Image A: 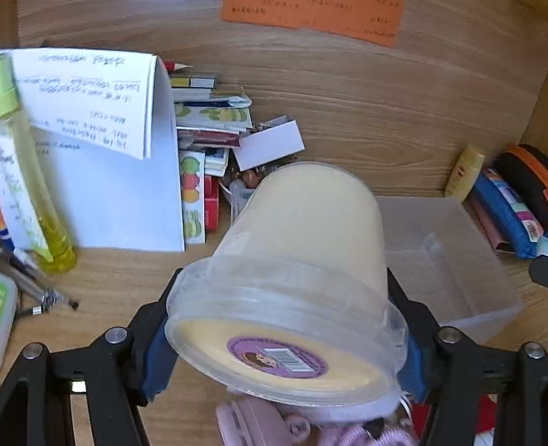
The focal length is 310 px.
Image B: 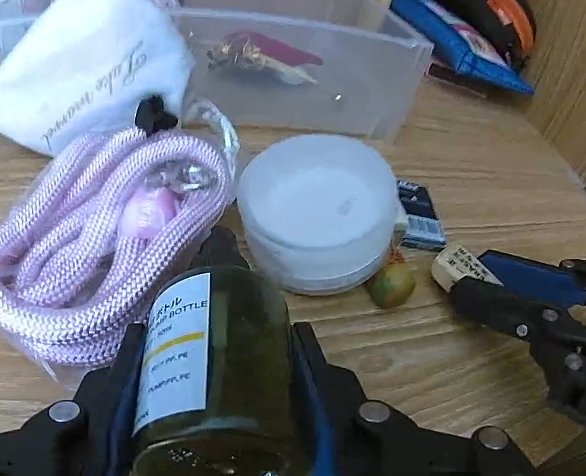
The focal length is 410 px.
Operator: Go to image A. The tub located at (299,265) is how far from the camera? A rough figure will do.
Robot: 7 cm
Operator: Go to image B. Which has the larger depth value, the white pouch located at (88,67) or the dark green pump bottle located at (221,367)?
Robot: The white pouch
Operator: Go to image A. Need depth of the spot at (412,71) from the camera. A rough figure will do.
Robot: 34 cm
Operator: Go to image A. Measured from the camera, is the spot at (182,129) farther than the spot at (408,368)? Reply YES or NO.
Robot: YES
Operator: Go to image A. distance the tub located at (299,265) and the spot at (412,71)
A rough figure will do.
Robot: 38 cm
